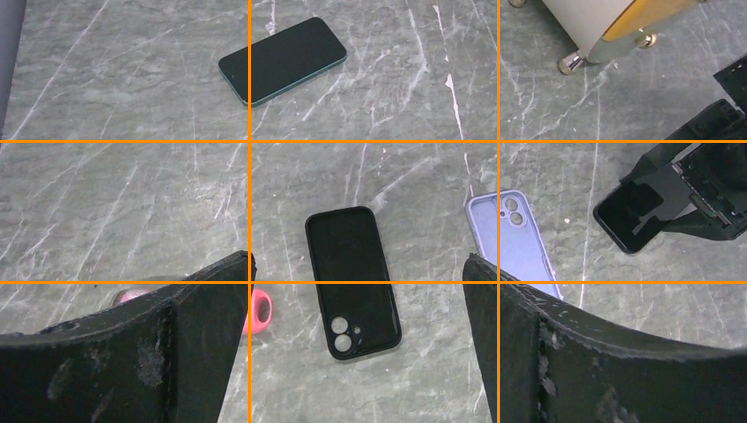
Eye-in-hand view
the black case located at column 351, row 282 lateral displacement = left by 1.6 cm
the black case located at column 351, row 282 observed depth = 39.8 cm
